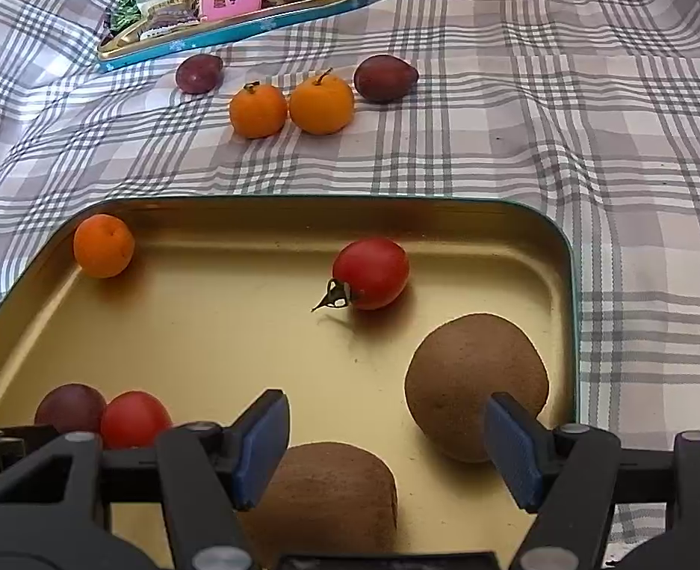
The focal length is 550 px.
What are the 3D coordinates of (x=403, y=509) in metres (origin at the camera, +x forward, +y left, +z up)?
(0.213, -0.021, -0.090)

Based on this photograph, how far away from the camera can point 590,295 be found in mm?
262

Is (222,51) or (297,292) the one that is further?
(222,51)

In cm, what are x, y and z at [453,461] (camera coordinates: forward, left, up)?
(22.1, -4.2, -7.3)

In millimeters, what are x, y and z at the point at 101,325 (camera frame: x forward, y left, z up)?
(307, 147, -24)

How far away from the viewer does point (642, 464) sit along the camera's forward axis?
8.1cm

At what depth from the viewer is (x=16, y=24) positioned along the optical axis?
1.589 feet

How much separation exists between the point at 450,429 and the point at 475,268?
10.2 cm

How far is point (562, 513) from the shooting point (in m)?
0.066

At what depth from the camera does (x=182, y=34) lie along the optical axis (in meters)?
0.507

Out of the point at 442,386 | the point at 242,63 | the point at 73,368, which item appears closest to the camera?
the point at 442,386

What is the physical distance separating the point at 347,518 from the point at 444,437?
5.3cm

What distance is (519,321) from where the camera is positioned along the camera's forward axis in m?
0.254

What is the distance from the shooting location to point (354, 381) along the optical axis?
0.256 m

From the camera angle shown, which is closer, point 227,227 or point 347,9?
point 227,227

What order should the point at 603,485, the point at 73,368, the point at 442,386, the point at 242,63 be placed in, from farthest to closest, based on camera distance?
the point at 242,63 > the point at 73,368 > the point at 442,386 > the point at 603,485

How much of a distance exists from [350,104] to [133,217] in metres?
0.162

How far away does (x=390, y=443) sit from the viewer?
0.232m

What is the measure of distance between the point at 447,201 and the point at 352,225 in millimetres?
54

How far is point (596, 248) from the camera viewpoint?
0.886 ft

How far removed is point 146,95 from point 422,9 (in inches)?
10.61

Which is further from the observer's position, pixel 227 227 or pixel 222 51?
pixel 222 51

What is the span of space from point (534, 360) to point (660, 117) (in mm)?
232
